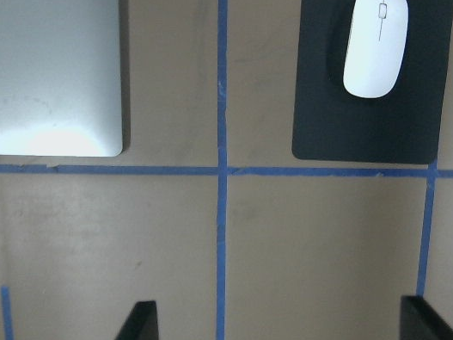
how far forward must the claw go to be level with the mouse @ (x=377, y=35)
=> ~25.6 centimeters
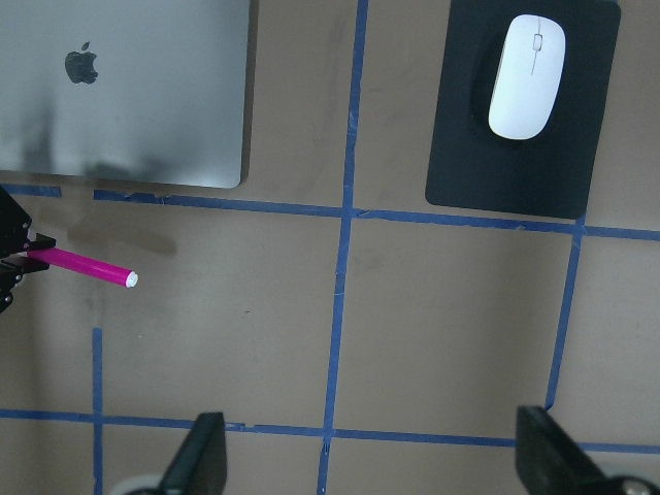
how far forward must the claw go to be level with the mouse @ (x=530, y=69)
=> ~29.4 centimeters
